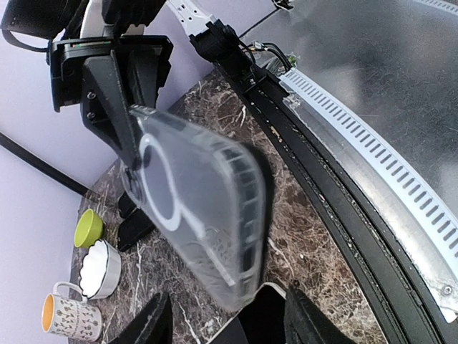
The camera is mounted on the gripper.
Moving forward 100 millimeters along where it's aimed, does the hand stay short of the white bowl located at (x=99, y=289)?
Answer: Yes.
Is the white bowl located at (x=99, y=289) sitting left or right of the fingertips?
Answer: Hmm, left.
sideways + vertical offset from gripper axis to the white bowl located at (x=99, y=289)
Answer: It's 252 millimeters to the left and 293 millimeters down.
